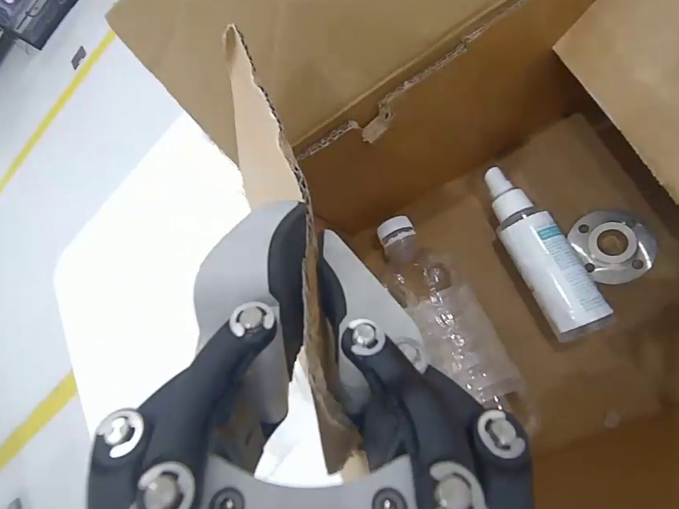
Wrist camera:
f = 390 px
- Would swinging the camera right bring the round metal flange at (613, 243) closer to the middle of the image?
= yes
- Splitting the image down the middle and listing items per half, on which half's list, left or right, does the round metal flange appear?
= right
